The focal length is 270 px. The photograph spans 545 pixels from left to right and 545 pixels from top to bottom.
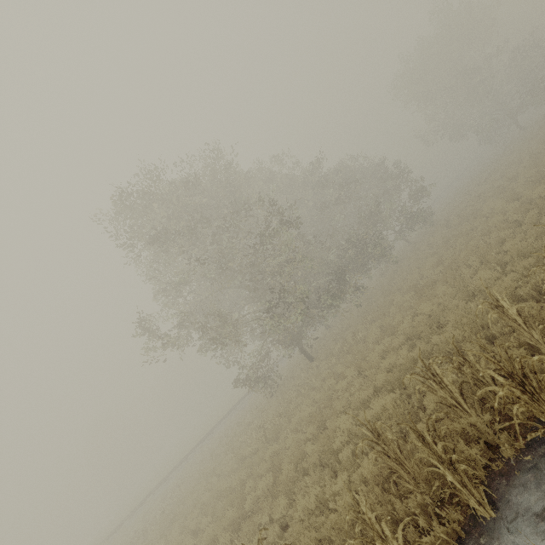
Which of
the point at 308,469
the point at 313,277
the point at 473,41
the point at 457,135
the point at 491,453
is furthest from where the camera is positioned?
the point at 457,135

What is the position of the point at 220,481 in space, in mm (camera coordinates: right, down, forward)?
(-2530, 10099, 13164)

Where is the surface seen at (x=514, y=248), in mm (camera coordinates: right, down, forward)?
(7731, -774, 8695)

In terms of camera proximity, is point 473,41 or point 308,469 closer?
point 308,469

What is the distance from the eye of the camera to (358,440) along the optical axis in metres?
7.32

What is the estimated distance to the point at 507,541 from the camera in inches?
142

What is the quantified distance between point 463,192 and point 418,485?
34.5 meters

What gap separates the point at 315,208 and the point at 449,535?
76.4 feet

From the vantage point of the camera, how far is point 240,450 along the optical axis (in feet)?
47.4

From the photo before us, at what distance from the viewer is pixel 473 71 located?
92.6 ft

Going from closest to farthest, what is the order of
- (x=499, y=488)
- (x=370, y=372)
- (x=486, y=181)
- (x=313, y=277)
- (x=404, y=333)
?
1. (x=499, y=488)
2. (x=370, y=372)
3. (x=404, y=333)
4. (x=313, y=277)
5. (x=486, y=181)

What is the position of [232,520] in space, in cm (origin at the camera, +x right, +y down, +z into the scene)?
(-130, 816, 895)

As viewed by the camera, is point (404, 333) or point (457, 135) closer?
point (404, 333)

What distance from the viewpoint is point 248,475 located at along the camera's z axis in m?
11.4

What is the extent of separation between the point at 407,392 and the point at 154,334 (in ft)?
47.7

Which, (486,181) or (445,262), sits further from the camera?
(486,181)

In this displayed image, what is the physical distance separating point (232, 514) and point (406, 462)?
7.51 metres

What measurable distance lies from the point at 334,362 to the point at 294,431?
465cm

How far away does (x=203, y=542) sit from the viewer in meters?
8.93

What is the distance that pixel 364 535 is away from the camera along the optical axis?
5.12 metres
